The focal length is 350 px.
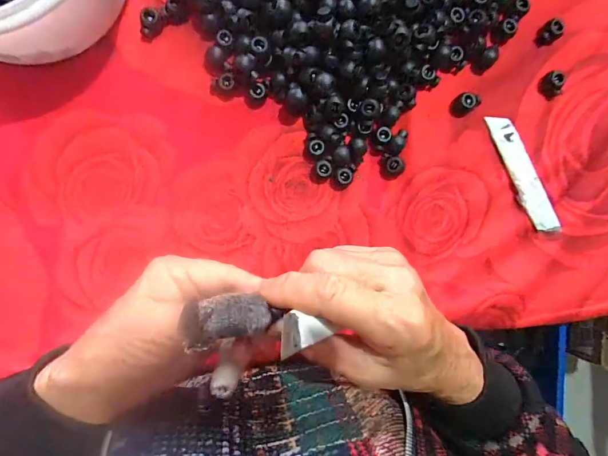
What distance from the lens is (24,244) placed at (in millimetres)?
260

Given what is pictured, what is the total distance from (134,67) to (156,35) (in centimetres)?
2.9

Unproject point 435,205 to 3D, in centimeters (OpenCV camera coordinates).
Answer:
(10.5, -1.8, 27.9)

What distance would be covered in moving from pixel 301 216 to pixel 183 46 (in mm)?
155

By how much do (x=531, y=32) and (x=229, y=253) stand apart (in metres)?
0.296

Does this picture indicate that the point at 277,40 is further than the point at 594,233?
No

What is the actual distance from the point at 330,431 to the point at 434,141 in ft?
0.726

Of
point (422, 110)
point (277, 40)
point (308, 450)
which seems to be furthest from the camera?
point (422, 110)

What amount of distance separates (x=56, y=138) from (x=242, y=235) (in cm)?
15.5

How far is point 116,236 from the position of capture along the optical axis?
0.268 metres

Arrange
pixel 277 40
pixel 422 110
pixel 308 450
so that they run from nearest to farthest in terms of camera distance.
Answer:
pixel 308 450 → pixel 277 40 → pixel 422 110

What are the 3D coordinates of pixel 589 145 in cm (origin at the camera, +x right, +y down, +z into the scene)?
(23.0, -6.7, 28.2)

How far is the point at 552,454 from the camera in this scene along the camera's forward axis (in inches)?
9.48

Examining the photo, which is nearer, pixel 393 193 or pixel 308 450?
pixel 308 450

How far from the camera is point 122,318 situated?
19.1 centimetres

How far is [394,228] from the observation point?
0.281 meters

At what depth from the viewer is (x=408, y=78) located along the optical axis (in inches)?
10.39

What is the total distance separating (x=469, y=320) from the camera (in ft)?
0.912

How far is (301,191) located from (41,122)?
0.653ft

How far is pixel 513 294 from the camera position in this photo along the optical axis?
0.925 feet

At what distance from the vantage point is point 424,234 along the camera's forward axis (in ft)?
0.914

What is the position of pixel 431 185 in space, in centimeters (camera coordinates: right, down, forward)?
(10.2, -3.4, 28.0)
